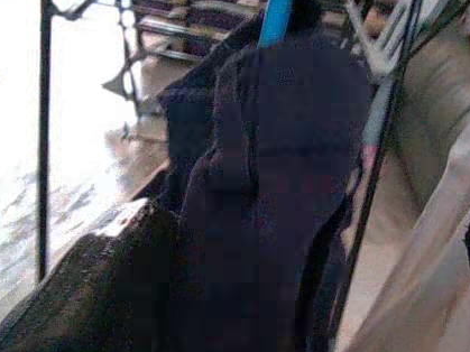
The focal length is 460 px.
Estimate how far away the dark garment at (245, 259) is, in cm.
9.9
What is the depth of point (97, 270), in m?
0.069
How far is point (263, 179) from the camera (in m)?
0.101
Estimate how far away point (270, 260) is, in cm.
9.4
